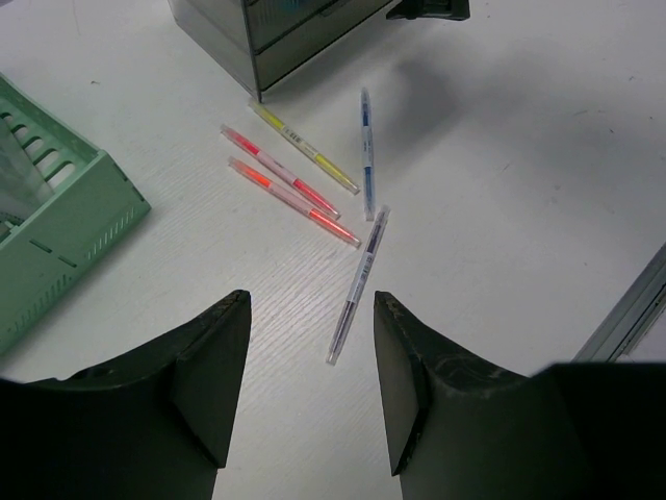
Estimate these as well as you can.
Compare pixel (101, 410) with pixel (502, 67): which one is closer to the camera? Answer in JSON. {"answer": "pixel (101, 410)"}
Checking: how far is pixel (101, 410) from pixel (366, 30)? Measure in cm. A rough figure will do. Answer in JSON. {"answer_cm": 51}
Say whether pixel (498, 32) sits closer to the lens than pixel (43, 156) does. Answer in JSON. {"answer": false}
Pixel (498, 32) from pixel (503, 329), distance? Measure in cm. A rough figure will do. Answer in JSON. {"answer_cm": 35}
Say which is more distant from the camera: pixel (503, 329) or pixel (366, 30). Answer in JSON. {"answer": "pixel (366, 30)"}
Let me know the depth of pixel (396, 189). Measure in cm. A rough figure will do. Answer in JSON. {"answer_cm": 40}
